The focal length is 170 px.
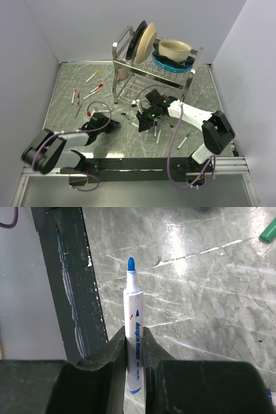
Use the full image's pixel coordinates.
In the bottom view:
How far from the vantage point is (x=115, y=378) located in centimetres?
7.6

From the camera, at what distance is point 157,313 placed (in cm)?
23.9

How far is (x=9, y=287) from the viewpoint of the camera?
1.391ft

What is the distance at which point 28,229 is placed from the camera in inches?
13.82

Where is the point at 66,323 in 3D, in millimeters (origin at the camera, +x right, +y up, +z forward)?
(-145, -27, 330)

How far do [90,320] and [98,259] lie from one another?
10.6 cm

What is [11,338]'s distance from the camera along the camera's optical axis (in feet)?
1.51

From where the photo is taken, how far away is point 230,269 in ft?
0.61

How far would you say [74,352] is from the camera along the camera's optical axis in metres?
0.33

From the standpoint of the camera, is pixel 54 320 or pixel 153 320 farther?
pixel 54 320

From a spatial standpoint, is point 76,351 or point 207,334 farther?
point 76,351

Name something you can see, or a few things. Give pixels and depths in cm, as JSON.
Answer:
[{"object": "pen", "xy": [132, 306], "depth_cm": 11.1}]

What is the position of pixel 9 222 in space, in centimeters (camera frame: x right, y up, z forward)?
(-29.9, 19.7, 38.1)

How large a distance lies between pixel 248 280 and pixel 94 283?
0.733 ft

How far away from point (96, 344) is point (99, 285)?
4.17 inches

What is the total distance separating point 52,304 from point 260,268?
1.159 ft

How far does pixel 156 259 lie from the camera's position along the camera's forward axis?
228mm

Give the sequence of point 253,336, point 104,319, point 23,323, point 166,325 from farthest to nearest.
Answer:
point 23,323 > point 104,319 > point 166,325 > point 253,336
